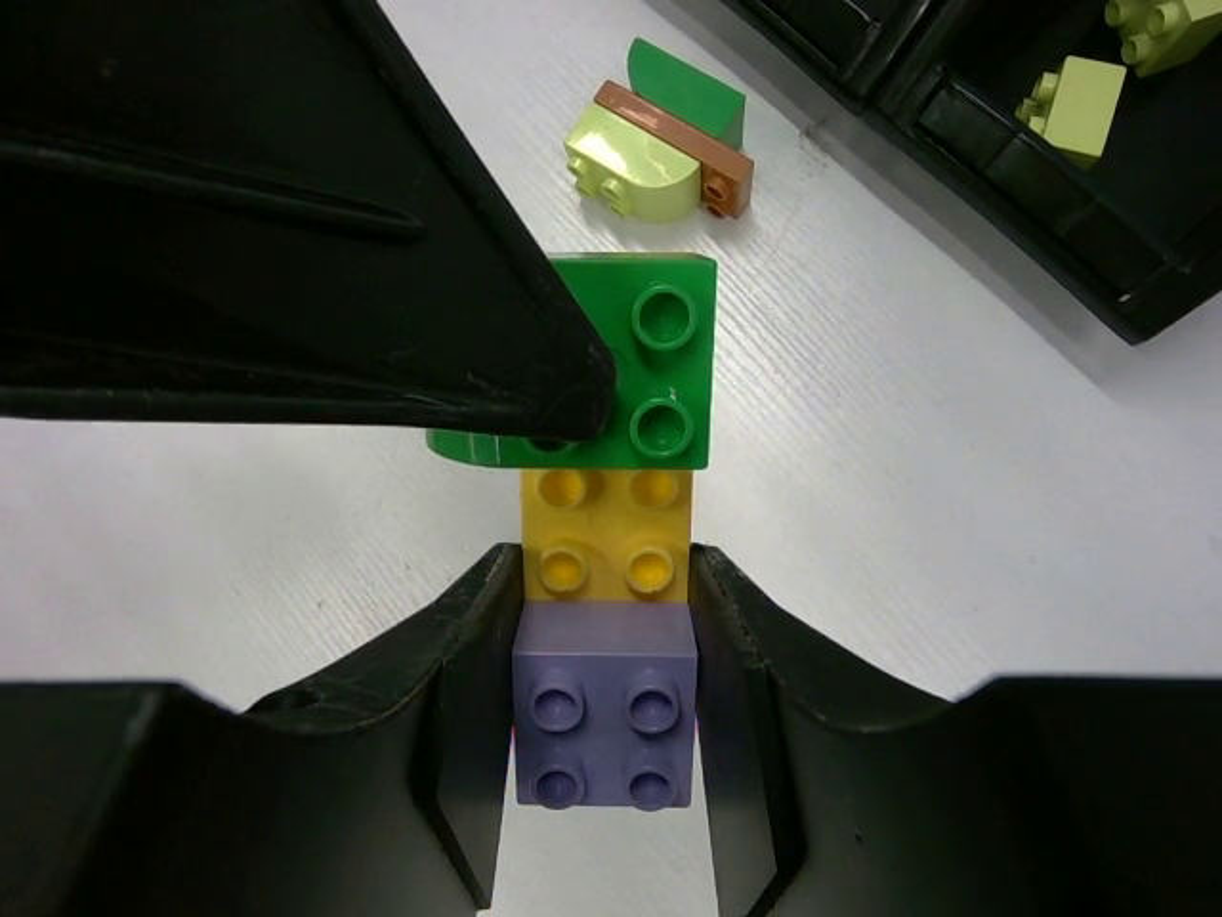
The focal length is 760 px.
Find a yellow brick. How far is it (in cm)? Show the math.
Pixel: (604, 533)
Opposite edges: (524, 535), (690, 535)
Apparent span = 690 - 524 = 166 px
Physical span ≈ 3.0 cm
Distance from the camera = focal length · physical span / apparent span = 760 · 3.0 / 166 = 13.7 cm
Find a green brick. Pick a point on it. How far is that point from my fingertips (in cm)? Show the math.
Where the fingertips would meet: at (604, 561), depth ≈ 14.9 cm
Green brick: at (663, 81), depth ≈ 26.8 cm
Forward = object depth - fingertip depth = 26.8 - 14.9 = 11.9 cm
Right of the fingertips ≈ 2.1 cm
Down from the fingertips ≈ -15.5 cm
Total distance = √(forward² + right² + down²) = √(11.9² + 2.1² + (-15.5)²) = 19.7 cm
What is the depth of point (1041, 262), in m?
0.247
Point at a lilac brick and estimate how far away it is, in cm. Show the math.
Pixel: (604, 669)
Opposite edges: (605, 602), (605, 805)
Apparent span = 805 - 602 = 203 px
Physical span ≈ 3.5 cm
Distance from the camera = focal length · physical span / apparent span = 760 · 3.5 / 203 = 13.1 cm
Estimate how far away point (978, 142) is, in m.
0.243
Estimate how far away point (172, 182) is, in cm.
7.2
